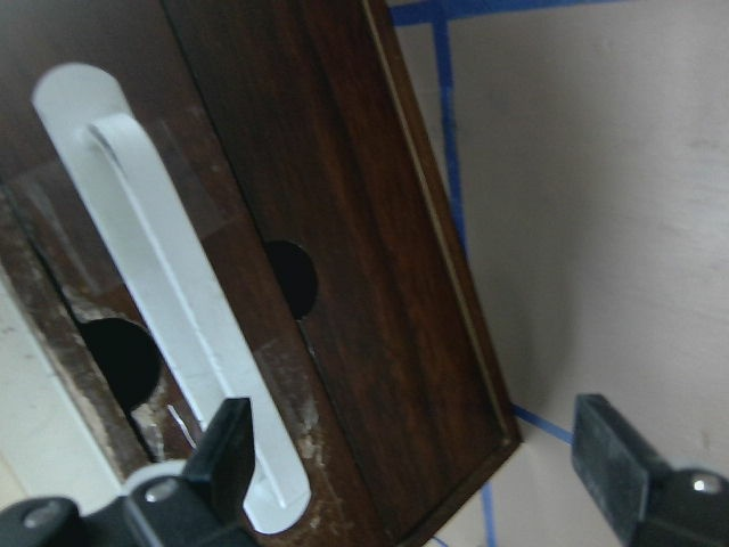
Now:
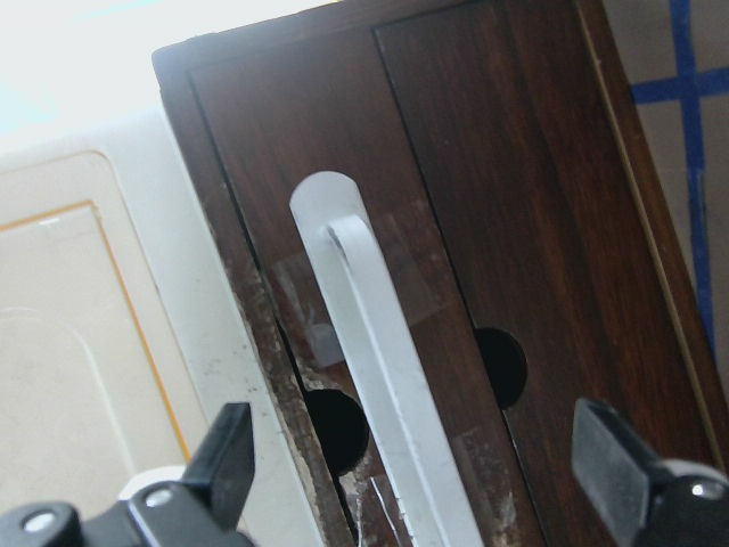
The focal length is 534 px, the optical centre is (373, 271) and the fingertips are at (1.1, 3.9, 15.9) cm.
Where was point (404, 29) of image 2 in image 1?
out of view
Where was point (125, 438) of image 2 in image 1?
out of view
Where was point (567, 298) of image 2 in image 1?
[348, 208]
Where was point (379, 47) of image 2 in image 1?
out of view
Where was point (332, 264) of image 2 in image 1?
[97, 174]
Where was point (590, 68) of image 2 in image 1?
out of view
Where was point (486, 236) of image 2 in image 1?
[268, 147]
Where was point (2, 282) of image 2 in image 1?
out of view
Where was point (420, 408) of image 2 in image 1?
[218, 319]
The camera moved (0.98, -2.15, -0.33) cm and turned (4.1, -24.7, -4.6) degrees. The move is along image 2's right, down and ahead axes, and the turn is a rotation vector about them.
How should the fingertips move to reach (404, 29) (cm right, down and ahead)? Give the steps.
In image 1: out of view, so can't triangulate
Depth ≈ 23.4 cm
Right of the camera = (x - centre x) * depth / focal length = (404 - 373) * 23.4 / 534 = 1.4 cm
Down from the camera = (y - centre y) * depth / focal length = (29 - 271) * 23.4 / 534 = -10.6 cm
From the fingertips = (right, down, depth) - fingertips = (1.4, -10.6, 23.4) - (1.1, 3.9, 15.9) = (0.3, -14.5, 7.5) cm
Between the fingers? no
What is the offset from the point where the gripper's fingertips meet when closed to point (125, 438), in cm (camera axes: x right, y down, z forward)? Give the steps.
In image 1: out of view, so can't triangulate
Depth ≈ 21.7 cm
Right of the camera = (x - centre x) * depth / focal length = (125 - 373) * 21.7 / 534 = -10.1 cm
Down from the camera = (y - centre y) * depth / focal length = (438 - 271) * 21.7 / 534 = 6.8 cm
From the fingertips = (right, down, depth) - fingertips = (-10.1, 6.8, 21.7) - (1.1, 3.9, 15.9) = (-11.2, 2.9, 5.8) cm
Between the fingers? no
